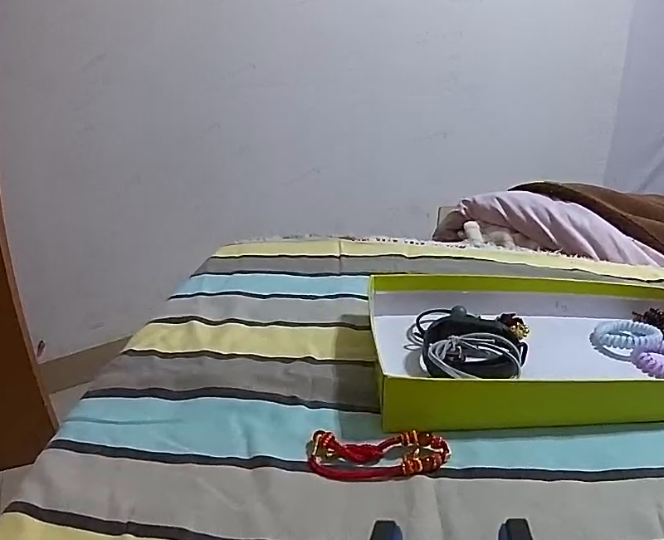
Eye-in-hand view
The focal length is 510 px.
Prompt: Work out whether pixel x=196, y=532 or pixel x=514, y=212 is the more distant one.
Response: pixel x=514, y=212

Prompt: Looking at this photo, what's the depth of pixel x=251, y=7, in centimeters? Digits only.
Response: 117

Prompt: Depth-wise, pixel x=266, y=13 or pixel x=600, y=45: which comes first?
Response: pixel x=266, y=13

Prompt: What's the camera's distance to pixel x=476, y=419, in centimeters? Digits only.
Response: 25

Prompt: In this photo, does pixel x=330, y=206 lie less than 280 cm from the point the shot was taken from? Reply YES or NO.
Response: YES

